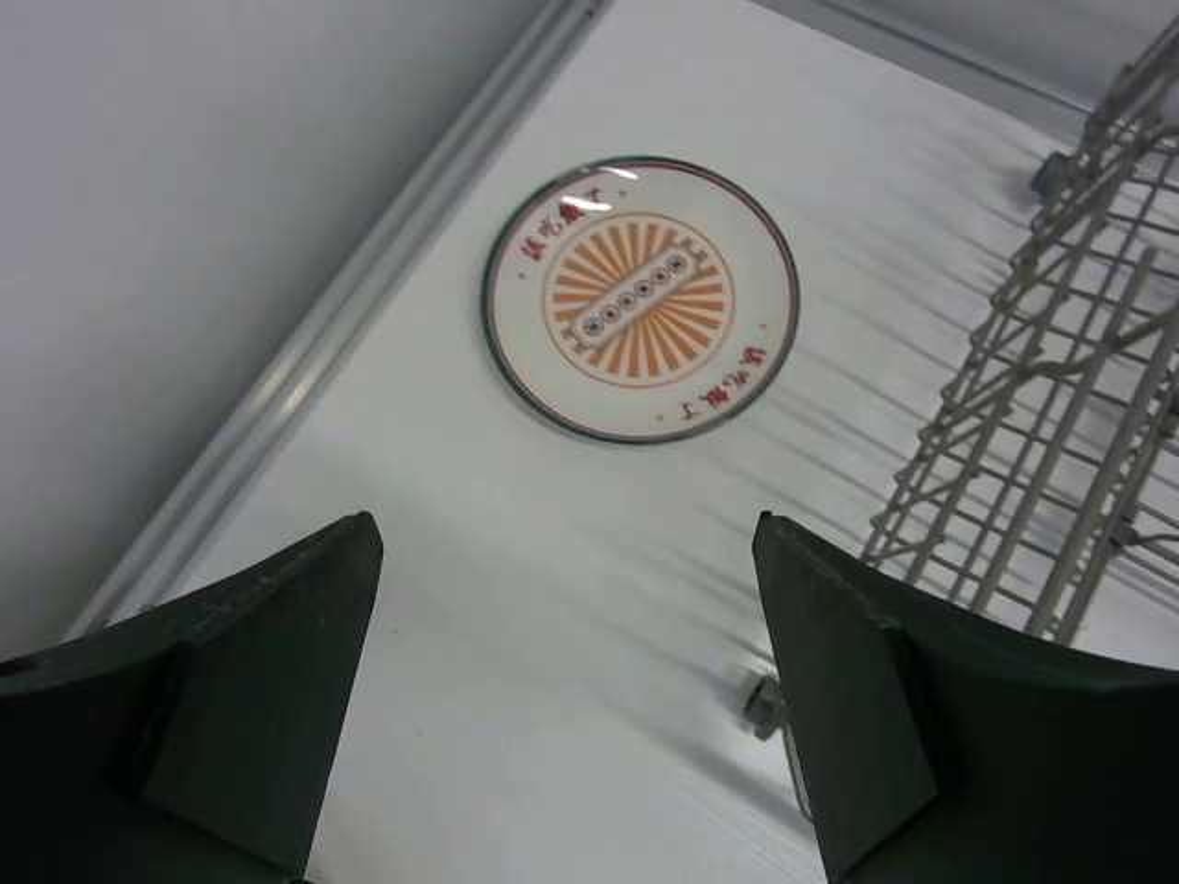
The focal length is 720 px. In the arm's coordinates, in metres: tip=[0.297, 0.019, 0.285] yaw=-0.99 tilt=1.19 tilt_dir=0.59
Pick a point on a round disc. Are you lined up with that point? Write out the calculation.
Round disc: at (642, 299)
Going straight down, the gripper lands at: (585, 629)
Error right in the picture ≈ 0.037 m
Error up in the picture ≈ 0.207 m
Picture right, in the arm's axes = (cos(yaw), sin(yaw)) = (cos(-0.99), sin(-0.99)) = (0.549, -0.836)
Picture up, in the arm's axes = (-sin(yaw), cos(yaw)) = (0.836, 0.549)
Move = error right × picture right + error up × picture up = 0.037 × (0.549, -0.836) + 0.207 × (0.836, 0.549) = (0.193, 0.083) m
Goal = tip + move = (0.297, 0.019) + (0.193, 0.083) = (0.490, 0.102) m
Length of the move = √(0.193² + 0.083²) = 0.210 m
Lined up (within 0.02 m)? 0.210 ≥ 0.02, so no
